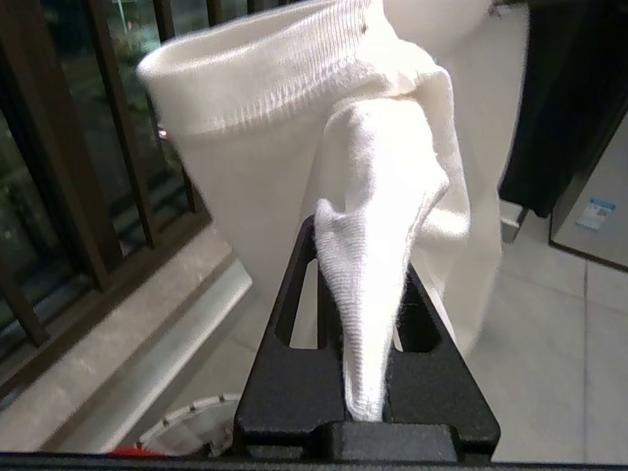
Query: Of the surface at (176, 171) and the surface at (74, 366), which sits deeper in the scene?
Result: the surface at (176, 171)
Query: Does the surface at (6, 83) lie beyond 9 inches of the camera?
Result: yes
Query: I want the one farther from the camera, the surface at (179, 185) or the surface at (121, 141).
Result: the surface at (179, 185)
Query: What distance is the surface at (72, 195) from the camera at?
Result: 24.1 inches
